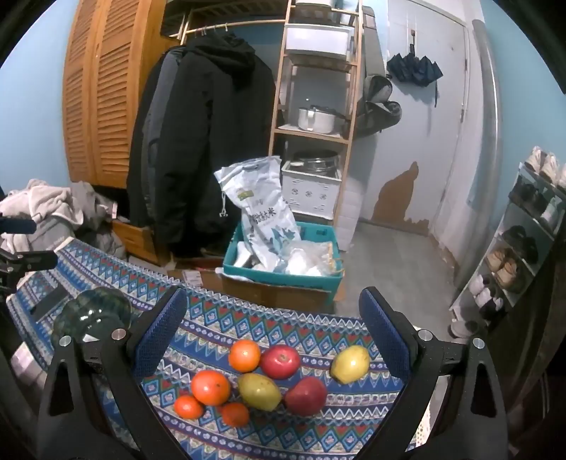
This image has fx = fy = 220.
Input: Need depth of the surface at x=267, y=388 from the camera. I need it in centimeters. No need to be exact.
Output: ~27 centimeters.
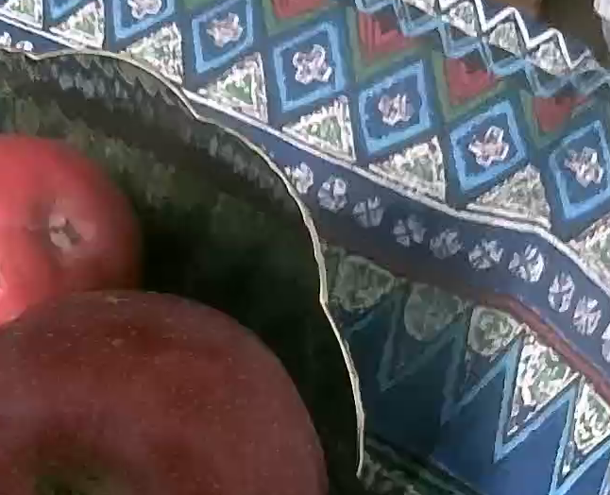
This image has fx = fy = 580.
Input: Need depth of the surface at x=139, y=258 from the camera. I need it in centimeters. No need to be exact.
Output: ~15 centimeters.
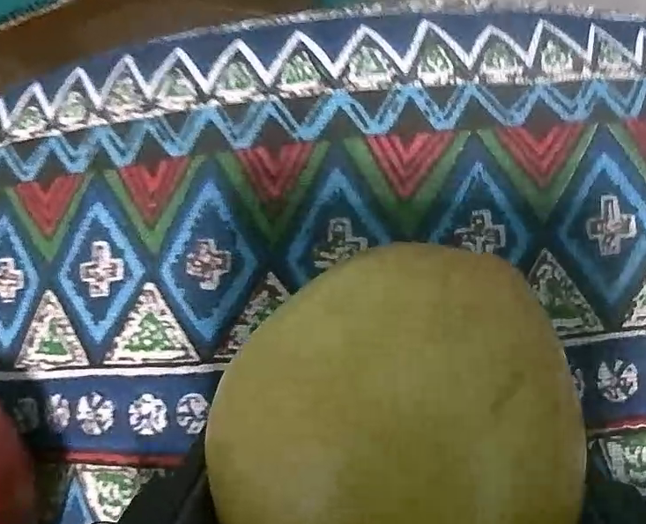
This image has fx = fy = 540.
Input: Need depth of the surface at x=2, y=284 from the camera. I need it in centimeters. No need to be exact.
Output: ~15 centimeters.
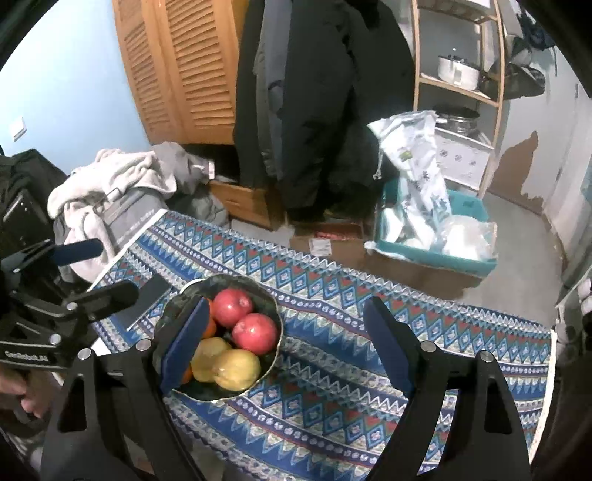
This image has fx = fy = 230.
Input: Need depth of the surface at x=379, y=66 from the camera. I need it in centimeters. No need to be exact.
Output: ~41 centimeters.
